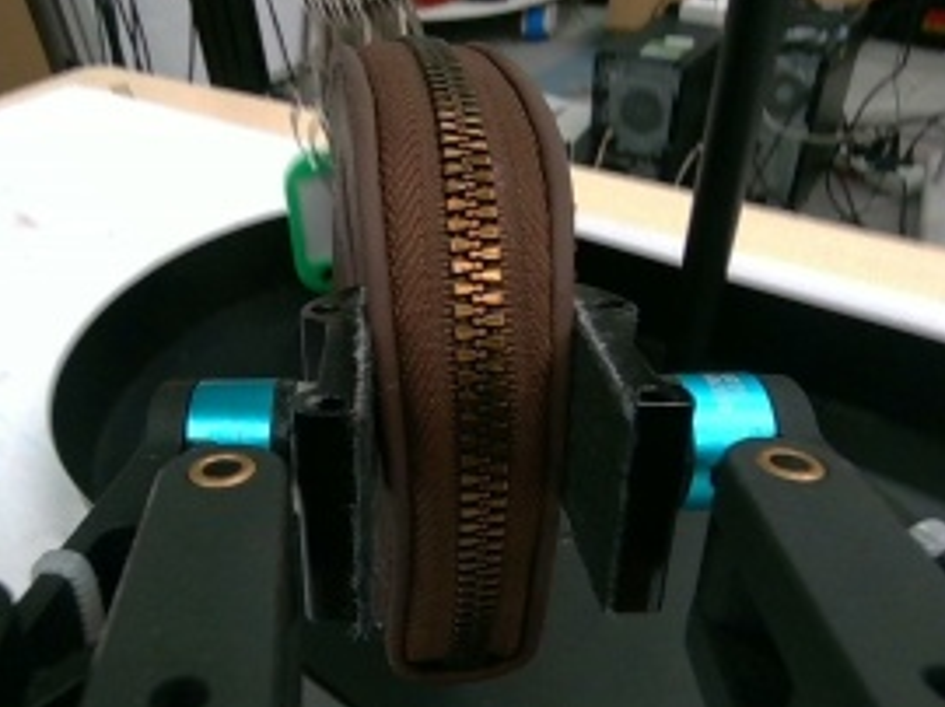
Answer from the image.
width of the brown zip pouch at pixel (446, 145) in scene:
2.6 centimeters.
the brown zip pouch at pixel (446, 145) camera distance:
10.0 centimeters.
